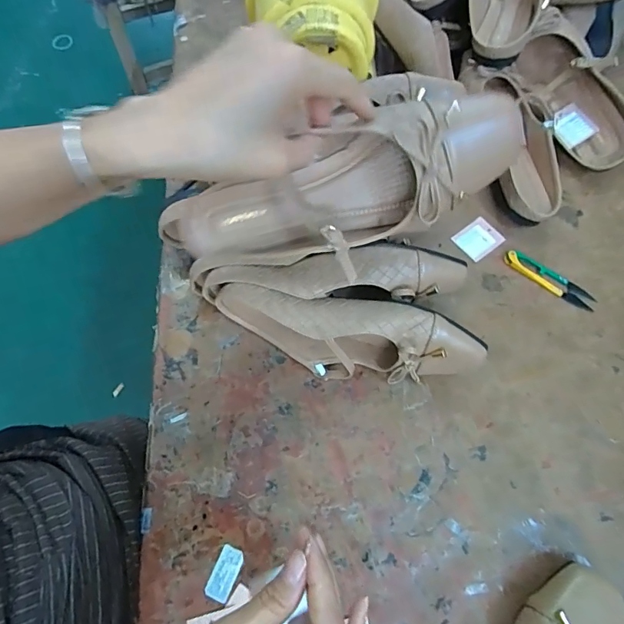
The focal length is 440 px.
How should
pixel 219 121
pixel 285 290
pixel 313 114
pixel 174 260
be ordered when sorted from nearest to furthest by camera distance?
pixel 219 121
pixel 313 114
pixel 285 290
pixel 174 260

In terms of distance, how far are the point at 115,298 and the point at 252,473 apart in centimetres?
95.9

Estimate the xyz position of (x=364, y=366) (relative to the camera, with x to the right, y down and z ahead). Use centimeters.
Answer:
(5.2, 5.4, 43.3)

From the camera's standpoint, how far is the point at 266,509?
0.39 meters

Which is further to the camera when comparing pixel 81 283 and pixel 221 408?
pixel 81 283

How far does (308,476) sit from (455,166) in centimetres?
28.7

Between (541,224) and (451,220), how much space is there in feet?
0.33

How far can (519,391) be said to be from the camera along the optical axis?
432 mm

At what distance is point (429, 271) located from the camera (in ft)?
1.31

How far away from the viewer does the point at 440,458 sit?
1.339 feet

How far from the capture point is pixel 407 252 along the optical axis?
0.39 meters

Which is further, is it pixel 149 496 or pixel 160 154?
pixel 149 496

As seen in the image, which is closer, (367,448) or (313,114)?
(313,114)

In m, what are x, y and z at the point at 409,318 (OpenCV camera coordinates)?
(0.083, 0.006, 0.371)

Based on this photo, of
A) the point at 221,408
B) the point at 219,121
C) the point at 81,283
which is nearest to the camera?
the point at 219,121

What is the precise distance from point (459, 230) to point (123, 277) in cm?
98.8

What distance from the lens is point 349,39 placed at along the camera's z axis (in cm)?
35.7

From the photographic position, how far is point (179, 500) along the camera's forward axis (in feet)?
1.27

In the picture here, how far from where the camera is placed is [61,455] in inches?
17.89

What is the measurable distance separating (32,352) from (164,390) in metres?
0.94

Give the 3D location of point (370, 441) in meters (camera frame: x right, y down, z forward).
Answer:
(0.055, 0.122, 0.411)

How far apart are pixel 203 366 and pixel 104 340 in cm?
88.3

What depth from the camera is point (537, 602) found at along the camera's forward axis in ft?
1.14
